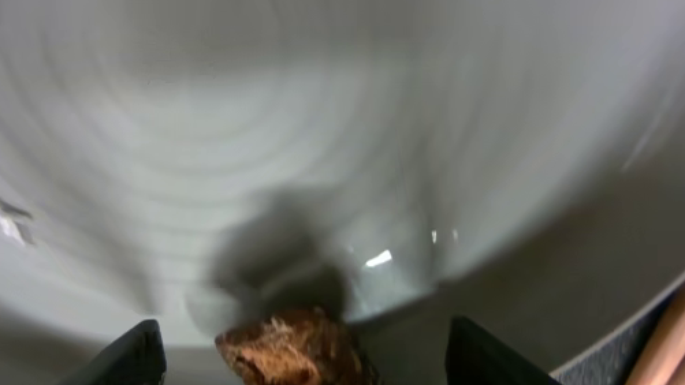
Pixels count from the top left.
Depth to the surface at (583, 7), please. (in metres) Round it.
0.08
depth from camera for the surface at (548, 200)
(in metres) Round it.
0.10
The surface at (651, 148) is how far from the camera, in metres? Round it.
0.09
Give the depth of the surface at (669, 337) relative to the camera. (in metres) Round it.
0.12
Along the viewing direction, how far away is the surface at (382, 310), in metres? Round it.
0.11
If I'm looking through this camera, how far away is the surface at (600, 179), in metres? Round it.
0.09
How far is the surface at (651, 148) to the surface at (600, 179), in metres? Round it.
0.01
